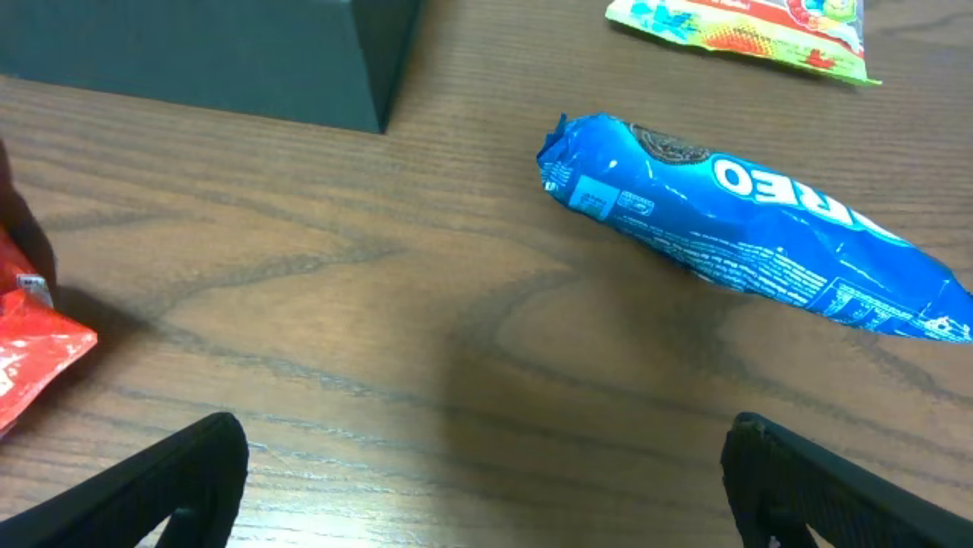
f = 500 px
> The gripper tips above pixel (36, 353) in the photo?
No.
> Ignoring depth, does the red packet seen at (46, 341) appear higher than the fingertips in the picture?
Yes.
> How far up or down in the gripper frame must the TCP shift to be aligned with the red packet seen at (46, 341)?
Move 0.022 m down.
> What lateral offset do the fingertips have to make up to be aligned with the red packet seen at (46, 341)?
Maybe 0.153 m to the left.
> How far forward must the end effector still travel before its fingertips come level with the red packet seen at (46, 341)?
Still 0.072 m.
